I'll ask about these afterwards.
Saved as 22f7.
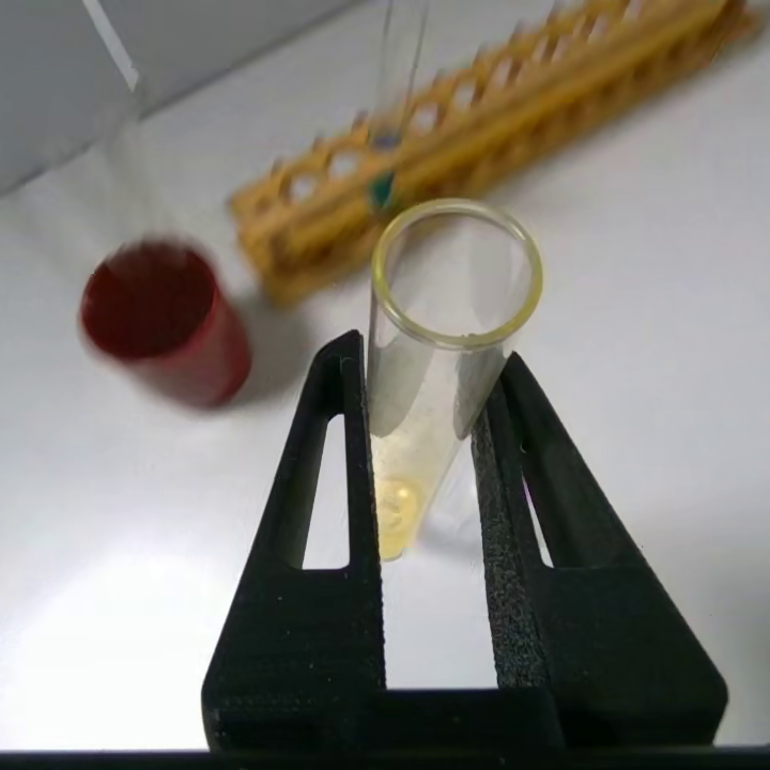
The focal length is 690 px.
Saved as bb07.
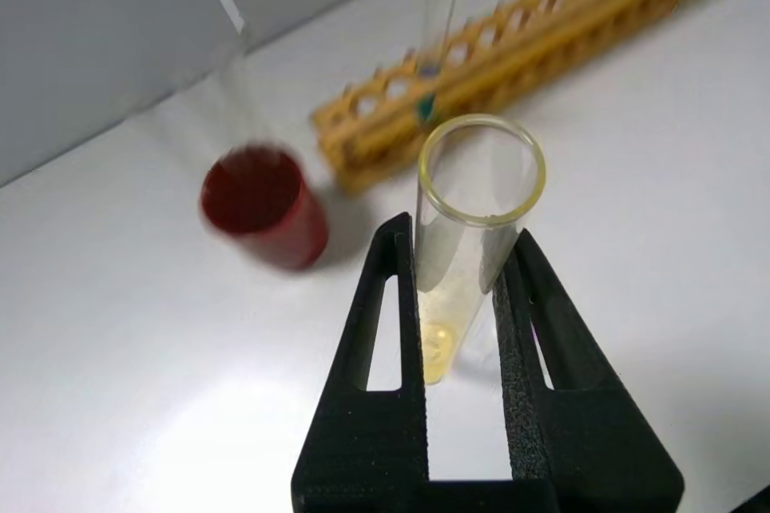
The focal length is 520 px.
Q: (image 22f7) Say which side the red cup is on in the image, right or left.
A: left
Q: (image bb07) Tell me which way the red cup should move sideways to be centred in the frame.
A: right
